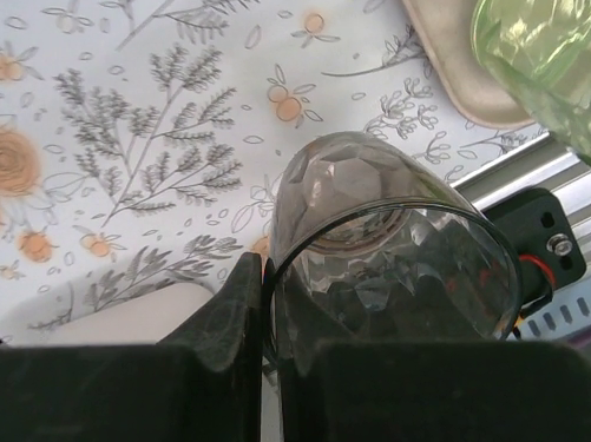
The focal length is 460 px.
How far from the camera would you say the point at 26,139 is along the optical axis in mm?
233

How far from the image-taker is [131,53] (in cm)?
21.6

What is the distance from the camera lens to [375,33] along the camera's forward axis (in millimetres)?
218

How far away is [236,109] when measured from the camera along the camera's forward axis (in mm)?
232

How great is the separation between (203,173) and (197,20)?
0.08 metres

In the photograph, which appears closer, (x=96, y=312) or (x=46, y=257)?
(x=46, y=257)

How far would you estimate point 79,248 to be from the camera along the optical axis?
269 mm

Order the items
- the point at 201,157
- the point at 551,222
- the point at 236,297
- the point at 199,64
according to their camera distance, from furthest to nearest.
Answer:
the point at 551,222
the point at 201,157
the point at 199,64
the point at 236,297

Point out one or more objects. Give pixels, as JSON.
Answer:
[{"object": "green glass", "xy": [576, 43]}]

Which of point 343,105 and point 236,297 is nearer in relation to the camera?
point 236,297

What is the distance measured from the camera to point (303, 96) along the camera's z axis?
0.759 ft

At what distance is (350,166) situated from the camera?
0.509 feet

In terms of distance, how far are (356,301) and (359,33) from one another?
12.7 cm

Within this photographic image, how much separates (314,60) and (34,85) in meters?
0.14

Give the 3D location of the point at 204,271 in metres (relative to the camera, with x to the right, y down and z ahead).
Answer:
(-0.056, 0.031, 0.282)

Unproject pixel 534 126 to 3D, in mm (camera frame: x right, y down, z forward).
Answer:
(125, -50, 248)

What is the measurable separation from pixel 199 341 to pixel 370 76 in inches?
7.23

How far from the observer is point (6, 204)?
252 mm
